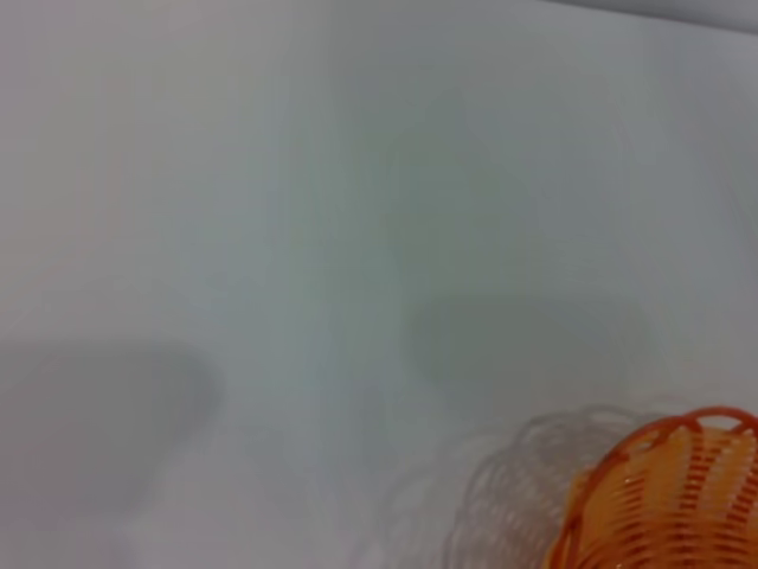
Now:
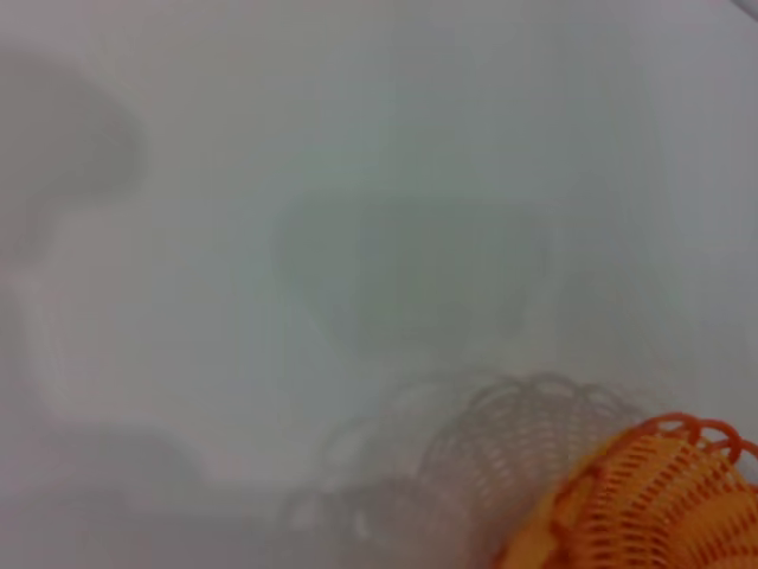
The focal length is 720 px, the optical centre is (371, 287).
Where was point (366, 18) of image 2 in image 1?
[575, 199]
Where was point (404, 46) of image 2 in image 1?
[606, 206]
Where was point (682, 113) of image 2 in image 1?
out of view
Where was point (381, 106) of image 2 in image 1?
[610, 255]
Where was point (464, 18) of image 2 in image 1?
[634, 165]
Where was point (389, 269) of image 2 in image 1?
[665, 370]
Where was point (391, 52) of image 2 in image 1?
[600, 215]
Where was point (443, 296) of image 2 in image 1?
[710, 376]
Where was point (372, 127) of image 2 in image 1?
[611, 273]
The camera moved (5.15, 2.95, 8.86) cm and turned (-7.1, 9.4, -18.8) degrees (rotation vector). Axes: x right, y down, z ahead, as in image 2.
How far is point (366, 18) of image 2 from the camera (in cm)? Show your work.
In image 1: (575, 199)
Lens distortion: small
With the camera's turn undone = (575, 199) rotated by (7.1, -9.4, 18.8) degrees = (488, 164)
Disparity in y = 164 - 18 = 146 px
Pixels from centre = 164 - 287 = -123 px
Depth = (focal length · move down - pixels from centre · move ahead) / disparity = (720 · 2.95 - (-123) · 8.86) / 146 = (2124 - (-1089.78)) / 146 = 3213.78 / 146 = 22.0 cm
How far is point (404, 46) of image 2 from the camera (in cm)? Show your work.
In image 1: (606, 206)
Lens distortion: small
With the camera's turn undone = (606, 206) rotated by (7.1, -9.4, 18.8) degrees = (513, 181)
Disparity in y = 181 - 46 = 135 px
Pixels from centre = 181 - 287 = -106 px
Depth = (focal length · move down - pixels from centre · move ahead) / disparity = (720 · 2.95 - (-106) · 8.86) / 135 = (2124 - (-939.16)) / 135 = 3063.16 / 135 = 22.7 cm
